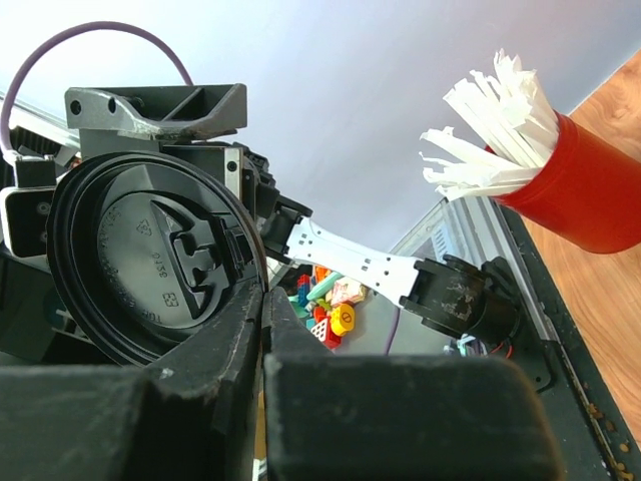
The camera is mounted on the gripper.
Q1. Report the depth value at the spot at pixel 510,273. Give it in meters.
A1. The distance from the camera to the spot at pixel 510,273 is 0.611 metres.

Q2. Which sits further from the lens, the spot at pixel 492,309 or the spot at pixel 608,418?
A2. Of the spot at pixel 608,418 and the spot at pixel 492,309, the camera is farther from the spot at pixel 492,309.

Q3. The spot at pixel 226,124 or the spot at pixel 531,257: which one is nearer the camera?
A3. Looking at the spot at pixel 226,124 and the spot at pixel 531,257, the camera sits closer to the spot at pixel 226,124.

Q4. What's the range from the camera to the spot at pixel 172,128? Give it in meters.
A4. The distance between the lens and the spot at pixel 172,128 is 0.160 metres.

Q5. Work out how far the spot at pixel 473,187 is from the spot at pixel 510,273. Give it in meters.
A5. A string stretched from the spot at pixel 473,187 to the spot at pixel 510,273 would measure 0.226 metres.

